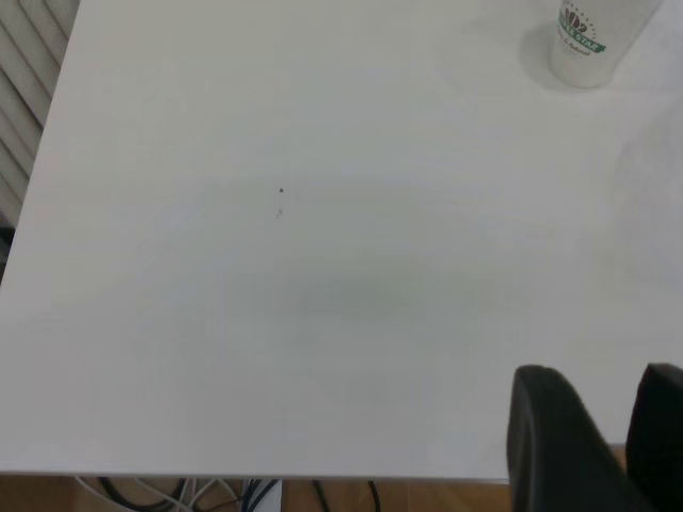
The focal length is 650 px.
Question: What's the straight distance from the spot at 344,121 over to the spot at 602,318?
1: 15.6 cm
2: 27.6 cm
Answer: 2

Question: What depth does the camera see the spot at 634,236 at?
1: 53.3 cm
2: 36.1 cm
Answer: 1

Question: Find the difference in distance from the camera, the spot at 416,496 versus the spot at 344,121.
1: 13.3 cm
2: 60.3 cm
3: 36.4 cm
4: 22.0 cm
Answer: 2

Question: closest to cam between the spot at 493,33 and the spot at 602,318?
1: the spot at 602,318
2: the spot at 493,33
Answer: 1

Question: Depth reading at the spot at 276,390?
1: 155.7 cm
2: 279.8 cm
3: 86.6 cm
4: 48.2 cm
Answer: 4

